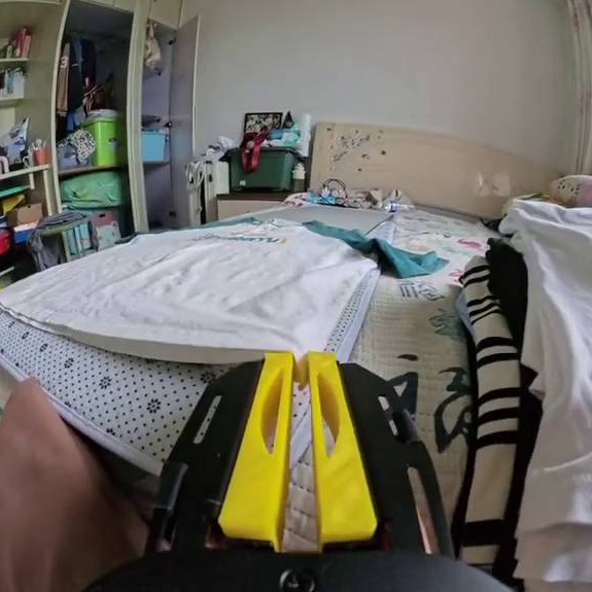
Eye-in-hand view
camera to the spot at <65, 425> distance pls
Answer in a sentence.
Its depth is about 7.6 inches.
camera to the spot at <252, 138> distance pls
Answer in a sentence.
Its depth is about 106.5 inches.
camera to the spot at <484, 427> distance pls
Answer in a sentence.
Its depth is about 6.8 inches.
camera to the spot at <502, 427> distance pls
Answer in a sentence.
Its depth is about 6.4 inches.
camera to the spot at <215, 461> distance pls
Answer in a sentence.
Its depth is about 2.6 inches.
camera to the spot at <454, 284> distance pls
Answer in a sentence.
Its depth is about 21.1 inches.
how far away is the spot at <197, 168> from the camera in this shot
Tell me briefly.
Approximately 103.0 inches.
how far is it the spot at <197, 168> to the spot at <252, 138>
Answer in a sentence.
It comes to 24.0 inches.
